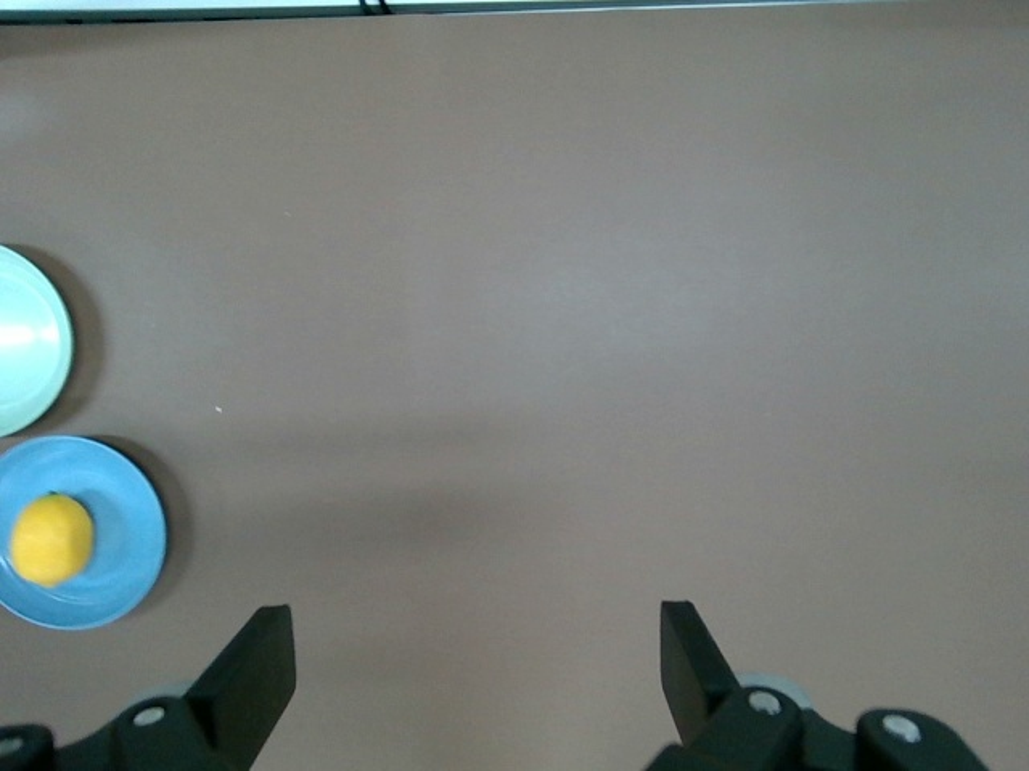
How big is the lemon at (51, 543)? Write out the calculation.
Real size ≈ 8.2 cm
Edges: (32, 582), (73, 500)
Apparent size = √((73 − 32)² + (582 − 500)²) = 92 px
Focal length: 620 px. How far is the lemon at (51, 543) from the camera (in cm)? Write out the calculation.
Depth = focal length × real size ÷ apparent size = 620 × 8.2 ÷ 92 = 55.3 cm
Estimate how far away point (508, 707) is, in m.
0.652
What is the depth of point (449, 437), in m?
0.634
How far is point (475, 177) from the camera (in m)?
0.616
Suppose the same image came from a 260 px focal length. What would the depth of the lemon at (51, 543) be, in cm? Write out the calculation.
Depth = focal length × real size ÷ apparent size = 260 × 8.2 ÷ 92 = 23.2 cm
